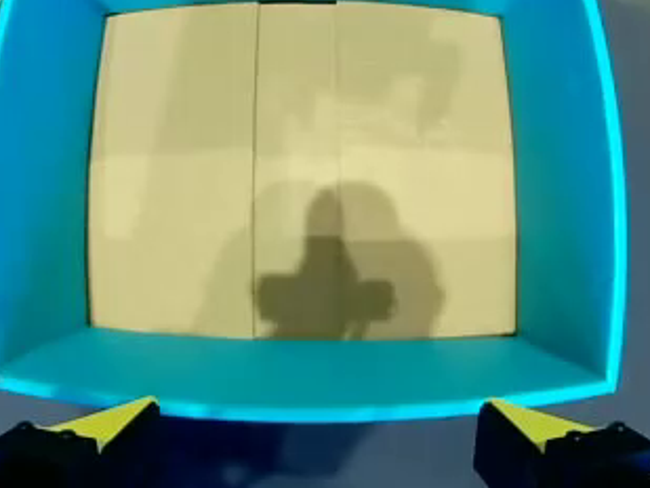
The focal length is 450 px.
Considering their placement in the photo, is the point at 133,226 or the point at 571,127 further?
the point at 133,226

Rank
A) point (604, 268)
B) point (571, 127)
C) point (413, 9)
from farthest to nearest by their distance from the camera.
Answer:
point (413, 9) → point (571, 127) → point (604, 268)

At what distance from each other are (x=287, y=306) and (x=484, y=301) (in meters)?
0.157

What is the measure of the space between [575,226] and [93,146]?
0.371 m

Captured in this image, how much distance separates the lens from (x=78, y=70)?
303mm

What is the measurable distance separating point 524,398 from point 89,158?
14.32 inches

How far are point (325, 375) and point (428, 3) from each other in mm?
303

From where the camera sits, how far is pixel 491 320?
1.115 feet

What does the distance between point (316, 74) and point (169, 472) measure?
0.364 meters

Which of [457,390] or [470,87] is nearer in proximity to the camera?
[457,390]

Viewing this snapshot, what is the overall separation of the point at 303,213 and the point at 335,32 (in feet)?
0.498

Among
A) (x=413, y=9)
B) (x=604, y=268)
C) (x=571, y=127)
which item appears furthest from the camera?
(x=413, y=9)

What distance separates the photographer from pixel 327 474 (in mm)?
347

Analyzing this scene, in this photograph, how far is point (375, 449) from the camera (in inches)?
13.67

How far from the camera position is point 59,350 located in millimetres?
264

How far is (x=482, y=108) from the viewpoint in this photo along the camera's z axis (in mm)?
339

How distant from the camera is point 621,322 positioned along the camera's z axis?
0.679 feet

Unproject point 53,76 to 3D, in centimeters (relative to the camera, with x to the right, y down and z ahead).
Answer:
(-20.1, -12.3, 26.9)

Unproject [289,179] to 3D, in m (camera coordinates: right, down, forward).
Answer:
(-0.027, -0.049, 0.338)

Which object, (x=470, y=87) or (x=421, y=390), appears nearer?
(x=421, y=390)

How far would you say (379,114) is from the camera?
1.109ft

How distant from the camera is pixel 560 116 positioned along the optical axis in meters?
0.260

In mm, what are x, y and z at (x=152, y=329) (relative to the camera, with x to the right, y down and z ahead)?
(-140, 69, 339)
